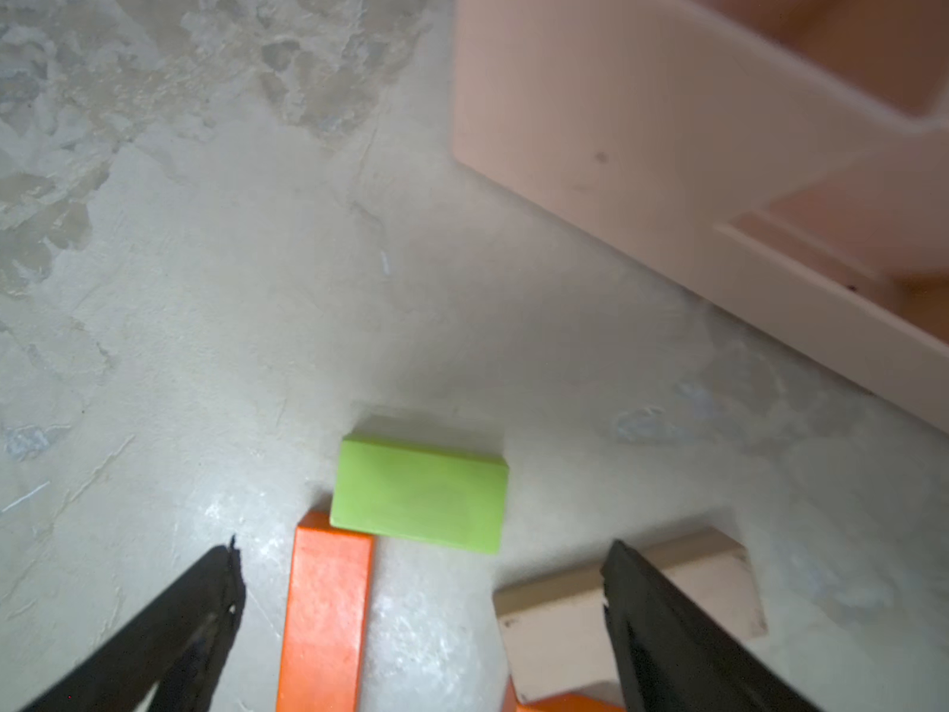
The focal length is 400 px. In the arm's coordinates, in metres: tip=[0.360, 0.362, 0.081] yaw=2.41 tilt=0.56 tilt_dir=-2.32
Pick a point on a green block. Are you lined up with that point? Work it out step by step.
Green block: pixel (418, 493)
Spot straight below the gripper: (422, 519)
Gap right in the picture ≈ -0.002 m
Gap up in the picture ≈ 0.008 m
Picture right, in the arm's axes = (cos(yaw), sin(yaw)) = (cos(2.41), sin(2.41)) = (-0.744, 0.668)
Picture up, in the arm's axes = (-sin(yaw), cos(yaw)) = (-0.668, -0.744)
Move = gap right · picture right + gap up · picture up = -0.002 · (-0.744, 0.668) + 0.008 · (-0.668, -0.744) = (-0.004, -0.007) m
Goal = tip + move = (0.360, 0.362) + (-0.004, -0.007) = (0.356, 0.355) m
Length of the move = √((-0.004)² + (-0.007)²) = 0.008 m
Lined up (within 0.02 m)? 0.008 < 0.02, so yes
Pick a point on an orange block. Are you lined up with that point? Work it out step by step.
Orange block: pixel (323, 639)
Spot straight below the gripper: (422, 519)
Gap right in the picture ≈ -0.036 m
Gap up in the picture ≈ -0.043 m
Picture right, in the arm's axes = (cos(yaw), sin(yaw)) = (cos(2.41), sin(2.41)) = (-0.744, 0.668)
Picture up, in the arm's axes = (-sin(yaw), cos(yaw)) = (-0.668, -0.744)
Move = gap right · picture right + gap up · picture up = -0.036 · (-0.744, 0.668) + (-0.043) · (-0.668, -0.744) = (0.056, 0.008) m
Goal = tip + move = (0.360, 0.362) + (0.056, 0.008) = (0.416, 0.370) m
Length of the move = √(0.056² + 0.008²) = 0.057 m
Lined up (within 0.02 m)? 0.057 ≥ 0.02, so no
